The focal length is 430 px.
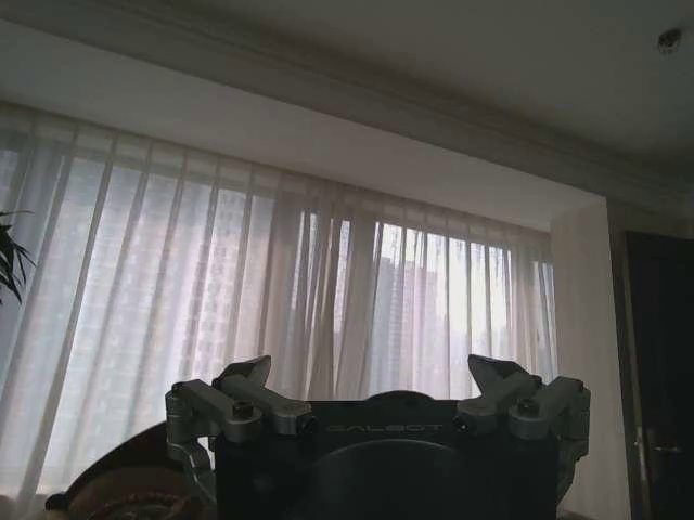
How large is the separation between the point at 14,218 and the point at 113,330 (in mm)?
733

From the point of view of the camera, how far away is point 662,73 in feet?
5.817

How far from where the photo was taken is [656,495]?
6.354ft

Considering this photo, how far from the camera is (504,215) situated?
2.871 m

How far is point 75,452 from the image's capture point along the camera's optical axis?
2001mm

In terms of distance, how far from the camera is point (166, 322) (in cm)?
226.3

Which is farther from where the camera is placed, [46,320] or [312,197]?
[312,197]

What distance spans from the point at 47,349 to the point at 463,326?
2426 mm

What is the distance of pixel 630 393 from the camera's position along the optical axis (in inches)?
82.64

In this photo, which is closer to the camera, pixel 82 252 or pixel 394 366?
pixel 82 252

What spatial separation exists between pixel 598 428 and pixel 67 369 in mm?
2674

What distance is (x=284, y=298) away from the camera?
252.5 centimetres

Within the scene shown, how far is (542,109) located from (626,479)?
6.078ft

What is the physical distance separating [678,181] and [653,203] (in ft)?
0.868

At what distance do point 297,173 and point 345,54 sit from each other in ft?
3.260

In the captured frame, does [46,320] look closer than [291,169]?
Yes

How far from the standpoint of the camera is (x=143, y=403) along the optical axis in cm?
214.8

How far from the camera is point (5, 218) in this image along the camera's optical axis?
2.077 meters

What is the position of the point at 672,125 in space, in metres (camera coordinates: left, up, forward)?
(-1.609, 0.692, 2.110)

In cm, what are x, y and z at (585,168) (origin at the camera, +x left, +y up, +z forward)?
(-131.5, 53.5, 236.9)

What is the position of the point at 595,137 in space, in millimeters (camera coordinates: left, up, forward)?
(-1316, 680, 2265)
